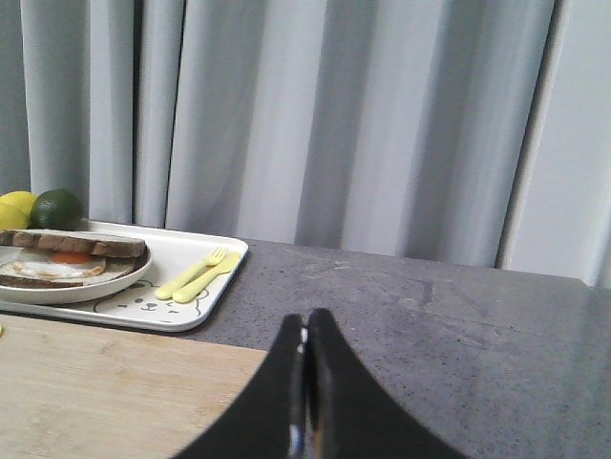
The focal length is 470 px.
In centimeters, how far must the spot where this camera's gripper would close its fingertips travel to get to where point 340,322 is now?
43.3

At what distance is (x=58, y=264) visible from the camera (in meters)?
0.543

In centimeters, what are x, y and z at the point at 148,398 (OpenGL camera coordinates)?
(-11.9, -13.8, -36.6)

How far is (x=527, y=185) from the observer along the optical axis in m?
0.708

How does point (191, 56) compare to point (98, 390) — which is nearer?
point (98, 390)

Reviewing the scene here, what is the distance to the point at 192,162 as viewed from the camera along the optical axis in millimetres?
764

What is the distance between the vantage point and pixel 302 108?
0.729 metres

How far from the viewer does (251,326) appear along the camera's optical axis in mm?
514

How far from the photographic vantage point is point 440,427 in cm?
39.0

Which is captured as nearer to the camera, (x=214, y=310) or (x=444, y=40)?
(x=214, y=310)

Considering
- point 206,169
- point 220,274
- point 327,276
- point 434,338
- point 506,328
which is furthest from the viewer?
point 206,169

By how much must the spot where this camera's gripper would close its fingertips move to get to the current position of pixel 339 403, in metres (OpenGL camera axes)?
(0.003, 0.003, 0.042)

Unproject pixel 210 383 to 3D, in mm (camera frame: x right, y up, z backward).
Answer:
(-76, -136, -389)

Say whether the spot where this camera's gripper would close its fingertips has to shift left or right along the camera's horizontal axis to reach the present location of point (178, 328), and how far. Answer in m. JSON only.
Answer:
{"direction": "left", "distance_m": 0.130}

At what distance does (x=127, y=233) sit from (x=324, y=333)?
693mm

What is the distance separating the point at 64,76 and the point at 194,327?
0.511m

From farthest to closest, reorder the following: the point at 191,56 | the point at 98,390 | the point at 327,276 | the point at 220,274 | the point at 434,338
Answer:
1. the point at 191,56
2. the point at 327,276
3. the point at 220,274
4. the point at 434,338
5. the point at 98,390

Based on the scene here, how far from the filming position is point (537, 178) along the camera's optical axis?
701 mm

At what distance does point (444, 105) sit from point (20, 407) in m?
0.645

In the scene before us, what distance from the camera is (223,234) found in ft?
2.723

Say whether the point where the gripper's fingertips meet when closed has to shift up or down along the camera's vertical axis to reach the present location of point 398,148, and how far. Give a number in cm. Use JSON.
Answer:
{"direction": "up", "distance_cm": 14.2}

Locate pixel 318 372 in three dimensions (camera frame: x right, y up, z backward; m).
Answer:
(0.003, -0.028, -0.085)

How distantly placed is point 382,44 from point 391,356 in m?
0.464

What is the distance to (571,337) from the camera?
554mm

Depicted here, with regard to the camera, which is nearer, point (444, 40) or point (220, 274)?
point (220, 274)

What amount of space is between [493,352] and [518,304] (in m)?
0.146

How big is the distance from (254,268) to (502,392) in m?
0.350
